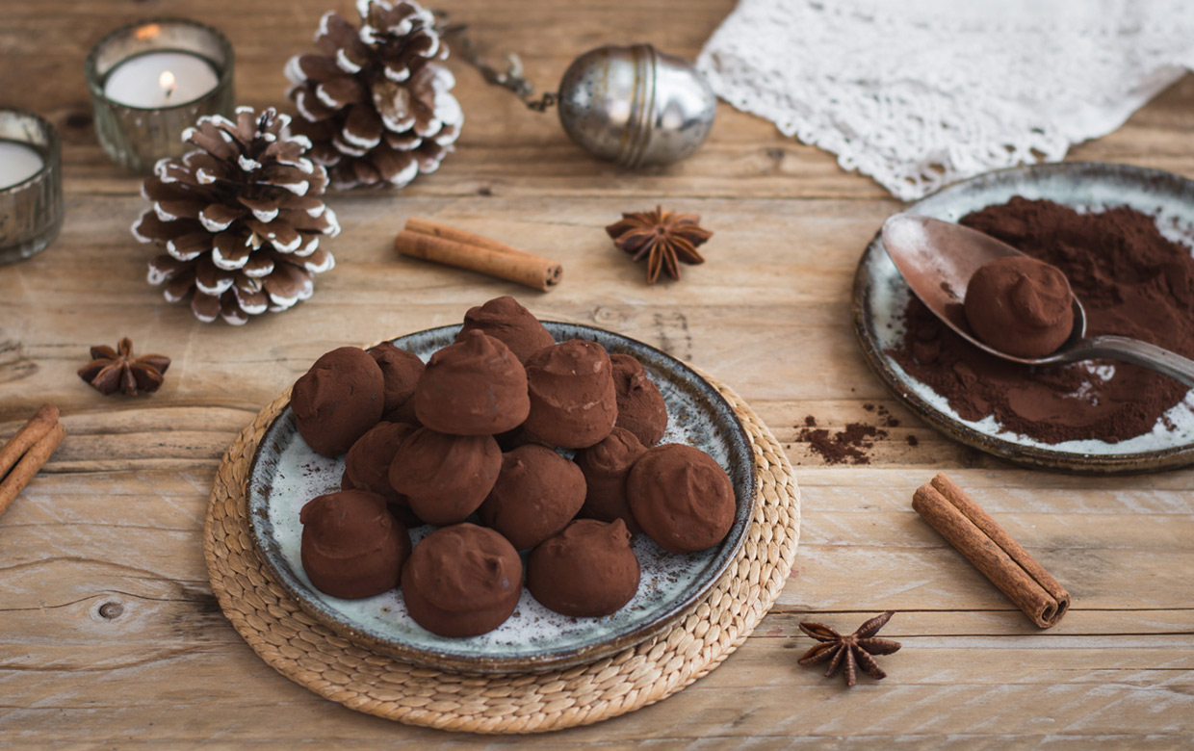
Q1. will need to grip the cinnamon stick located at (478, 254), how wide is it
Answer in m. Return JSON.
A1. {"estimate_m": 0.015}

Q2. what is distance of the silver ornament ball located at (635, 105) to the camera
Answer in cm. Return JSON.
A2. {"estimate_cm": 66.5}

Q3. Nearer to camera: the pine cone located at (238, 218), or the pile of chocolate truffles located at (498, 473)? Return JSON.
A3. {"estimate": "pile of chocolate truffles"}

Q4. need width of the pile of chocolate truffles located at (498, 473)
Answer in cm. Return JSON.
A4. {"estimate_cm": 13.9}

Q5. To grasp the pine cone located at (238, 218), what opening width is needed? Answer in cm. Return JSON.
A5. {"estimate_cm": 8.1}

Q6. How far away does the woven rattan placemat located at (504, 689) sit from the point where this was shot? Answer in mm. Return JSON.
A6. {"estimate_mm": 463}

